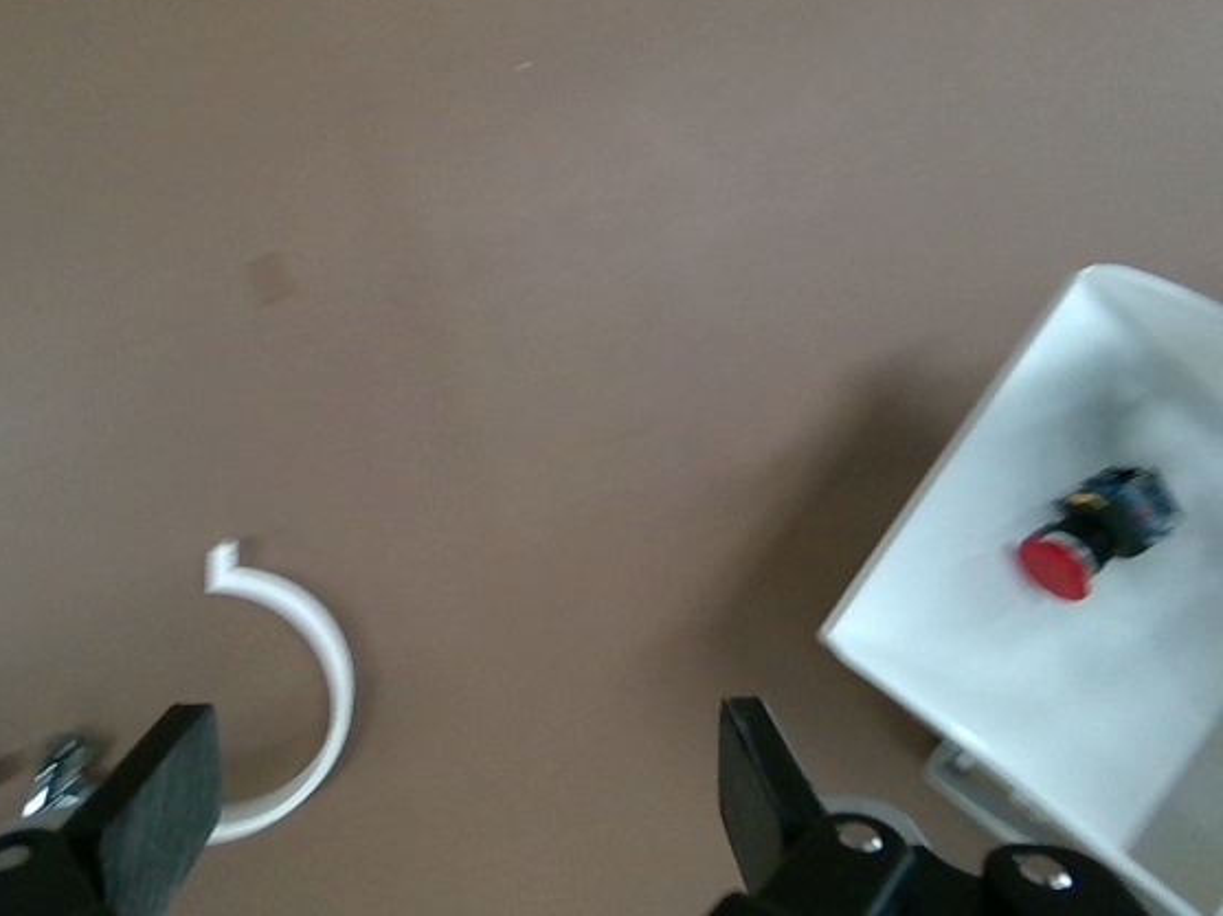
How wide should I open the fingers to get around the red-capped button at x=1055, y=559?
approx. 4.1 cm

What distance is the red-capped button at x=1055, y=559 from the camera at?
approx. 47.0 cm

